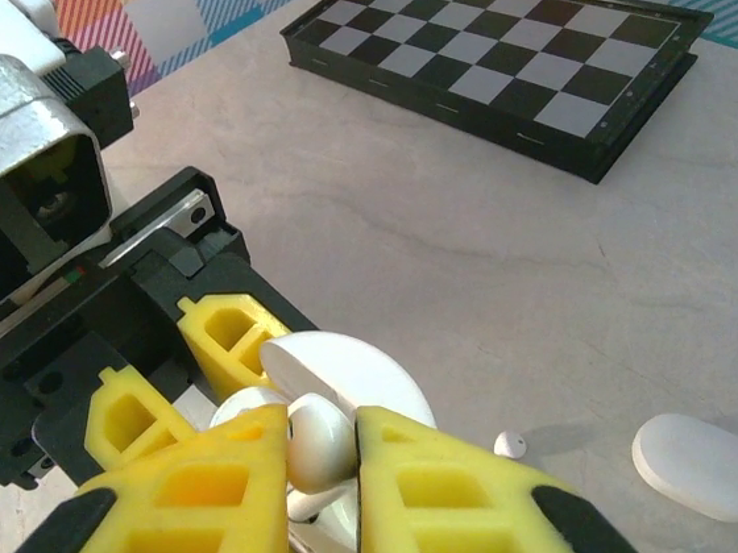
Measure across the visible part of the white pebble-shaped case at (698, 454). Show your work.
Actual size: about 4.3 cm
Edges: (679, 502), (711, 424)
Size in pixels = sqrt((711 - 679)^2 + (502 - 424)^2) = 84 px
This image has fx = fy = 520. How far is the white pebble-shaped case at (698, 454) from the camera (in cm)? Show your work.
Depth = focal length * actual size / size in pixels = 520 * 4.3 / 84 = 26.6 cm
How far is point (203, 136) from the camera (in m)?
0.553
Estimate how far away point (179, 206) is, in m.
0.164
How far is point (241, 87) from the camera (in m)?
0.592
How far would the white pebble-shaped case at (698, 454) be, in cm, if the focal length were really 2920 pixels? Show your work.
Depth = focal length * actual size / size in pixels = 2920 * 4.3 / 84 = 149.5 cm
